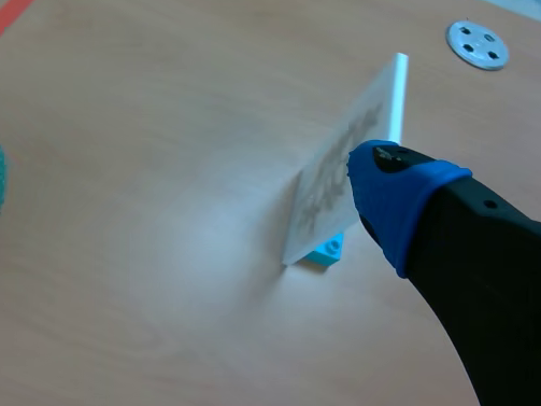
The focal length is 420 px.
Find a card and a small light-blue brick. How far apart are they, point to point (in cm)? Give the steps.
Card: at (324, 211), depth ≈ 26.7 cm
Small light-blue brick: at (329, 252), depth ≈ 31.1 cm
Gap across the image ≈ 4.0 cm
Depth gap = 31.1 − 26.7 = 4.4 cm
Distance = √(gap across the image² + depth gap²) = √(4.0² + 4.4²) = 5.9 cm
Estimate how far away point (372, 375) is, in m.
0.29
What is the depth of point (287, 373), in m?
0.28
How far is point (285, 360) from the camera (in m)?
0.29
